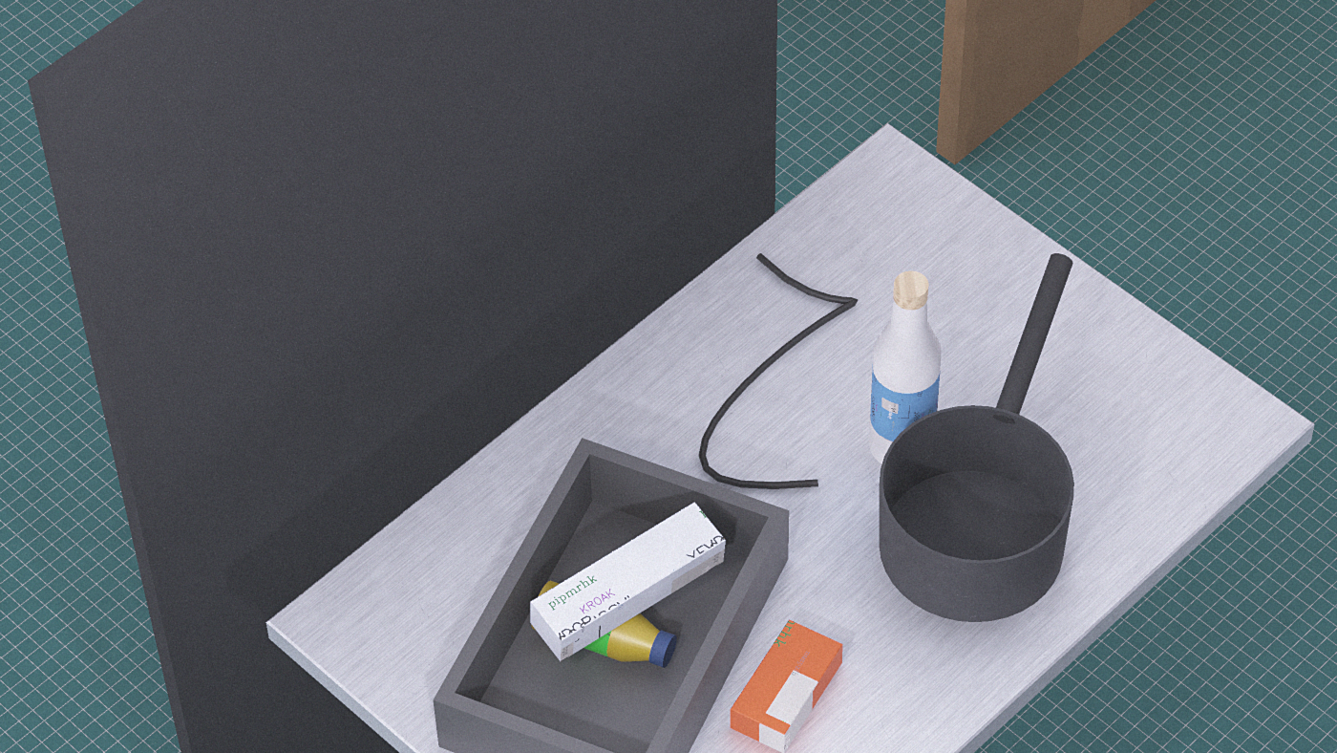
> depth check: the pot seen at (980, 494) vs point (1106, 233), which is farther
Point (1106, 233) sits farther back.
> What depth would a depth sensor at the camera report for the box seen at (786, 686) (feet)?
About 10.4ft.
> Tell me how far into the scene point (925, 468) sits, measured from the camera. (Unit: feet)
Somewhere near 10.9ft.
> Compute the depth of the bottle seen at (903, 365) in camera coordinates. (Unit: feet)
The depth is 10.6ft.
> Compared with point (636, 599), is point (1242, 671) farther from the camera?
Yes
